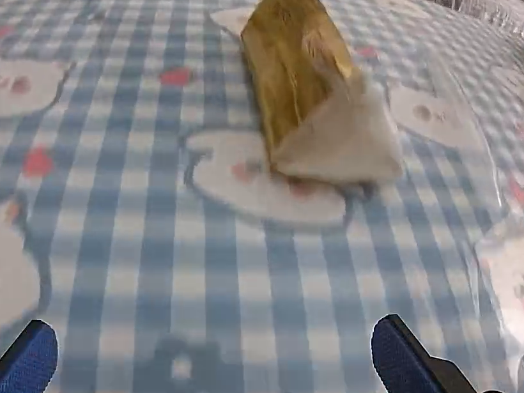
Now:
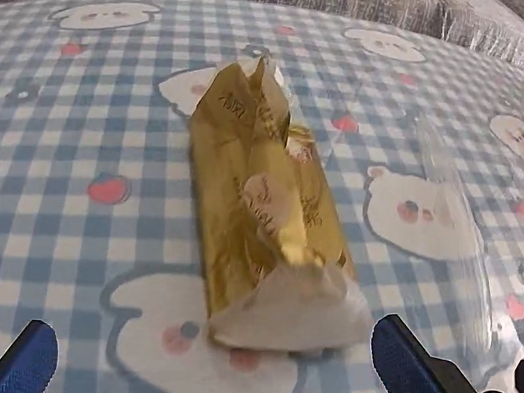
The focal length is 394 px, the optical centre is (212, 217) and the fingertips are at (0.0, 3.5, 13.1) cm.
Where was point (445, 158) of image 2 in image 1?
[452, 84]
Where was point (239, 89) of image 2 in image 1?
[287, 0]
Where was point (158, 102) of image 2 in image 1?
[211, 25]
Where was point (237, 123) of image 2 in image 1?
[284, 27]
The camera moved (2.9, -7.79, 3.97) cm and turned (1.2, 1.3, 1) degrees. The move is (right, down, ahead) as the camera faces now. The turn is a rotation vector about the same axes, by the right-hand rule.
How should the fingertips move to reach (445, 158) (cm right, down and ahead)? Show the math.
Match in image 1: (452, 84)
Lens distortion: too large to triangulate
Estimated depth ≈ 29.0 cm
Right of the camera ≈ 19.8 cm
Down from the camera ≈ -5.0 cm
Offset = (right, down, depth) - fingertips = (19.8, -5.0, 29.0) - (0.0, 3.5, 13.1) = (19.8, -8.5, 15.9) cm
Between the fingers? no
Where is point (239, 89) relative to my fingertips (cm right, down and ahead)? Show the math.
Match in image 1: (287, 0)
Lens distortion: too large to triangulate
Estimated depth ≈ 21.1 cm
Right of the camera ≈ 1.5 cm
Down from the camera ≈ -7.1 cm
Offset = (right, down, depth) - fingertips = (1.5, -7.1, 21.1) - (0.0, 3.5, 13.1) = (1.5, -10.6, 8.0) cm
Between the fingers? no
